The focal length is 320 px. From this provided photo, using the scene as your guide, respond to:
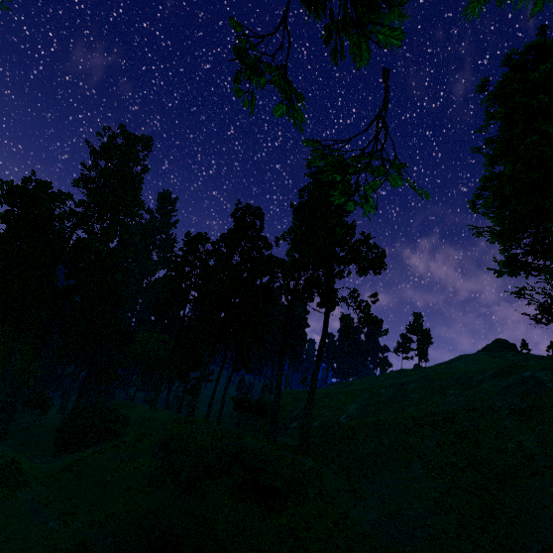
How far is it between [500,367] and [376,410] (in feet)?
54.8

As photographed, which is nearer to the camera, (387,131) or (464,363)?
(387,131)

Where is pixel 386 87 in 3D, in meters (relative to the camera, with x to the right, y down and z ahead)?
(0.67, -1.17, 1.96)

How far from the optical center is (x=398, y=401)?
40.6 meters

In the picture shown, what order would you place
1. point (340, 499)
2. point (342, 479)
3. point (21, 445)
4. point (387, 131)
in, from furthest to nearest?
point (21, 445) > point (342, 479) > point (340, 499) > point (387, 131)

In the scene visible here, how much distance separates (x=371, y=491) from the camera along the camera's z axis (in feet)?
78.7

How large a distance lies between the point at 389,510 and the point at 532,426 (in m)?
14.0

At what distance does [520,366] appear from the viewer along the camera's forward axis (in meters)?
41.2

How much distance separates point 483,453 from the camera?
24.9 meters

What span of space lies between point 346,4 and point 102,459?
3721 centimetres

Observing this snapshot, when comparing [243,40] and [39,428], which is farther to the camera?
[39,428]

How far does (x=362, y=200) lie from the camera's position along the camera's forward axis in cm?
257

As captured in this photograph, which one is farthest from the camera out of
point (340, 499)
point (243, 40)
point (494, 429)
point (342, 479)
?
point (494, 429)

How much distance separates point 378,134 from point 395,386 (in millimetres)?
50737

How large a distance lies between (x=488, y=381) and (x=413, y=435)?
14922mm

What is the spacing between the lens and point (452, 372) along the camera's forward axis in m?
47.7

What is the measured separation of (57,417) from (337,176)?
85200 millimetres

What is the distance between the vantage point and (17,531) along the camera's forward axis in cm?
2005

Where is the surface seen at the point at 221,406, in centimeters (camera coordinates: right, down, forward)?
(-897, 2080, 5111)

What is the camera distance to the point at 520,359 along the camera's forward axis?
164 feet

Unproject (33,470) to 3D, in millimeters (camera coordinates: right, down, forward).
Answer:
(-22746, 17989, 28960)

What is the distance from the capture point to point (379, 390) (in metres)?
47.1
